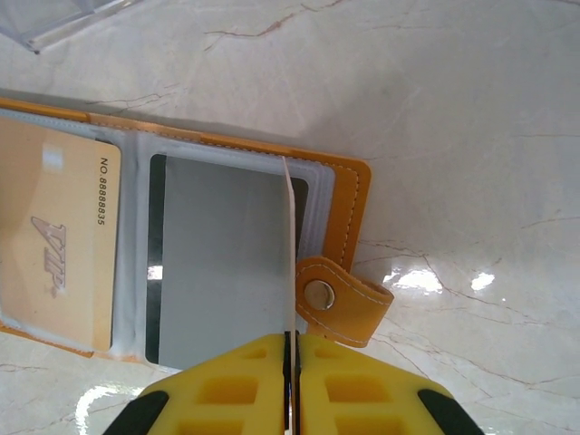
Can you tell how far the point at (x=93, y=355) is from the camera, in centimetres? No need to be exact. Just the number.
16

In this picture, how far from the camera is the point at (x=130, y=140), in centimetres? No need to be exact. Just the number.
12

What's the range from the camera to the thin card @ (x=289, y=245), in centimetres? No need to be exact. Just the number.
12

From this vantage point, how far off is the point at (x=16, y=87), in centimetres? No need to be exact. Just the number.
13

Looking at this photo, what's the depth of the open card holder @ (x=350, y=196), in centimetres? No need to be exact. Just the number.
12

